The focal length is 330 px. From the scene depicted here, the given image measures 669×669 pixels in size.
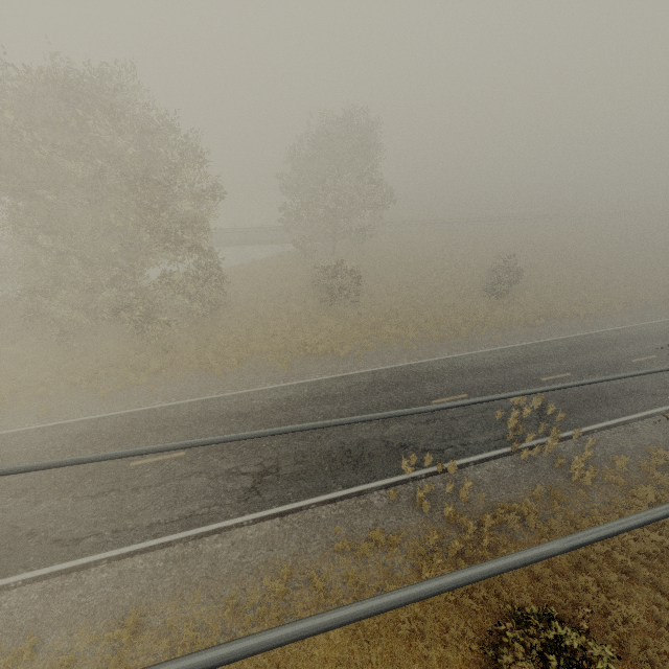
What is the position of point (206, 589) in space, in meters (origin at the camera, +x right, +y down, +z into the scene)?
(-4.23, 8.40, 11.04)

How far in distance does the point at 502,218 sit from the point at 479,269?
77.0ft

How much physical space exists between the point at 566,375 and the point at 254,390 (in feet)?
61.5

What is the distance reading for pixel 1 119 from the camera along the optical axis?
1481 centimetres

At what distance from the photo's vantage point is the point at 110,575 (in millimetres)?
11281

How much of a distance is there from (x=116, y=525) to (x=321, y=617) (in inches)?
579

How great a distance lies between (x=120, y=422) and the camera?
16578 millimetres

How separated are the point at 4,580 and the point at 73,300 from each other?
16.1 metres

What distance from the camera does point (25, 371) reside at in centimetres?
1933

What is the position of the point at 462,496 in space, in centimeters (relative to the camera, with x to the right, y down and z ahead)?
(527, 665, 1377)

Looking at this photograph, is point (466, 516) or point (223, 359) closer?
point (466, 516)

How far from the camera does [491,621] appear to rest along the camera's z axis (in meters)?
10.7

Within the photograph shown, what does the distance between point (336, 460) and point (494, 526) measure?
6.70 meters

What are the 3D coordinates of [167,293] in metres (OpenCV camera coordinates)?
(-10.43, -2.58, 20.92)

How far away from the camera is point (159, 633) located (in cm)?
1006

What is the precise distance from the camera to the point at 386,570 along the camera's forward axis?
1165 cm

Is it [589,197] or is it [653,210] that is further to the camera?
[589,197]

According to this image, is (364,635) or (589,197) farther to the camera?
(589,197)

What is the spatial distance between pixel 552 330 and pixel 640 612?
18612 mm

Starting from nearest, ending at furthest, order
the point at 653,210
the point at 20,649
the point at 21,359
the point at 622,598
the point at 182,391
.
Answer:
the point at 20,649 → the point at 622,598 → the point at 182,391 → the point at 21,359 → the point at 653,210

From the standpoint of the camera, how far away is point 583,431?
55.7 feet

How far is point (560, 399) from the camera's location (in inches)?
736

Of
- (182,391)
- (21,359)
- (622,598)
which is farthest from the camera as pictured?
(21,359)
